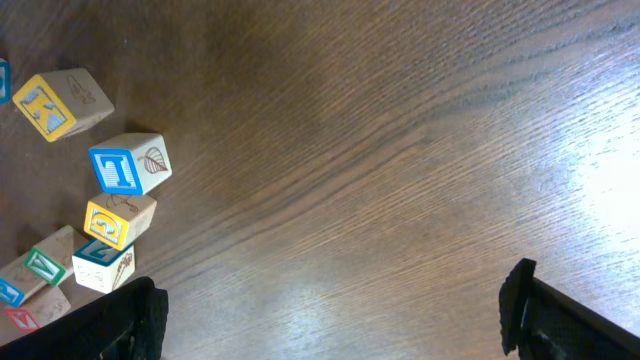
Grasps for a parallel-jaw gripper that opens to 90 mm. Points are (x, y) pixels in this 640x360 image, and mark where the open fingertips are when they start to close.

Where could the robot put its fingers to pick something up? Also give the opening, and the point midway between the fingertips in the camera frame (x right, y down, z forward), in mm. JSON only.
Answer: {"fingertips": [[156, 127], [159, 191]], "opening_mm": 47, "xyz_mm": [-105, -12, 214]}

